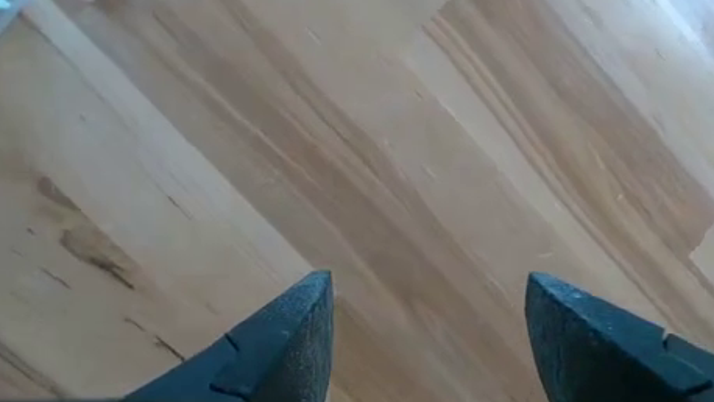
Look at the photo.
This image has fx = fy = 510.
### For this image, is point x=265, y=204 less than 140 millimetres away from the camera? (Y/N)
N

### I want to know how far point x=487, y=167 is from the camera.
roughly 220 millimetres

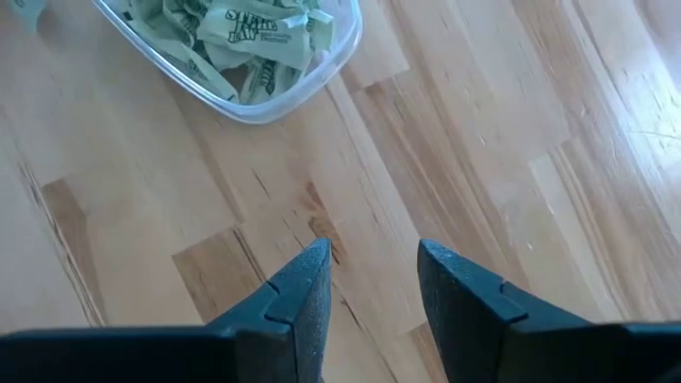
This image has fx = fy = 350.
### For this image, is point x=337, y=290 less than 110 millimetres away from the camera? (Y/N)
N

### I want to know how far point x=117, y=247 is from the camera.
roughly 185 millimetres

